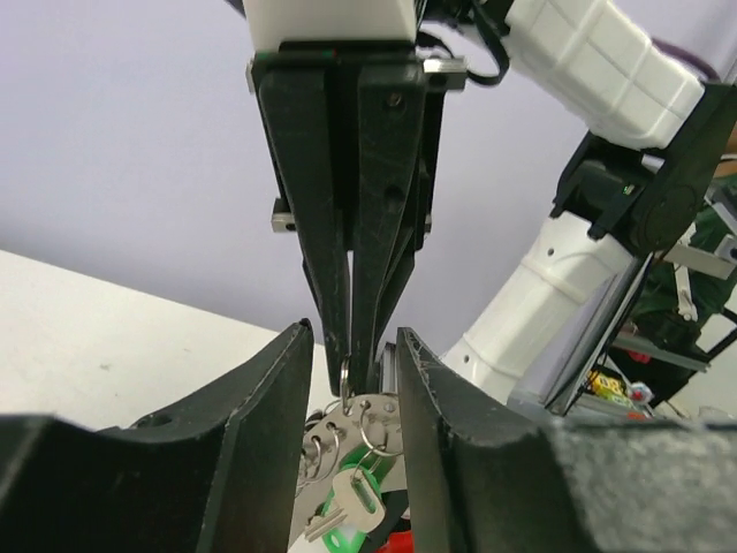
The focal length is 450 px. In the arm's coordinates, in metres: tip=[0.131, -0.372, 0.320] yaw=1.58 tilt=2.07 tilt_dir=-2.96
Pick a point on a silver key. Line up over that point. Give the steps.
Silver key: at (357, 506)
Where the gripper would land: (302, 479)
Error right in the image ≈ 0.023 m
Error up in the image ≈ -0.004 m
Image right, in the arm's axes = (cos(yaw), sin(yaw)) = (cos(1.58), sin(1.58)) = (-0.009, 1.000)
Image up, in the arm's axes = (-sin(yaw), cos(yaw)) = (-1.000, -0.009)
Move = error right × image right + error up × image up = 0.023 × (-0.009, 1.000) + (-0.004) × (-1.000, -0.009) = (0.004, 0.023) m
New position = tip + move = (0.131, -0.372) + (0.004, 0.023) = (0.135, -0.349) m
Distance to move = √(0.004² + 0.023²) = 0.023 m
Lined up already (within 0.02 m)? 0.023 ≥ 0.02, so no
